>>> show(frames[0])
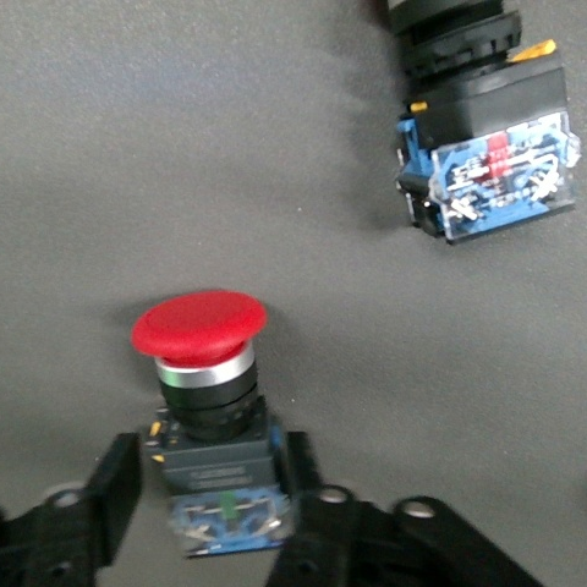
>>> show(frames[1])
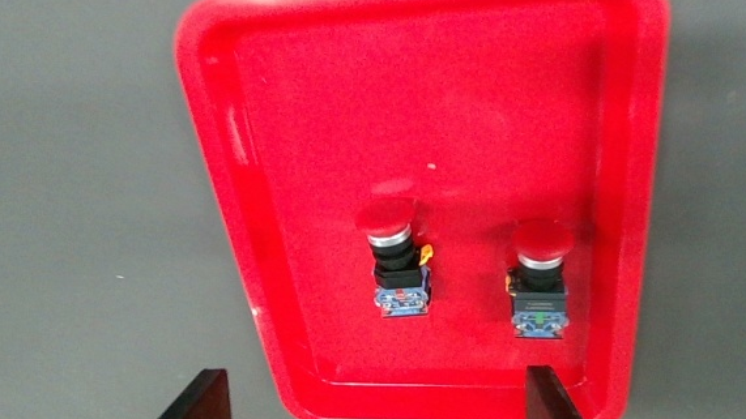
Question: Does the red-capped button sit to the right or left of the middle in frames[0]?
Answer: left

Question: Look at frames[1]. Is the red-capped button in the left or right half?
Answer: right

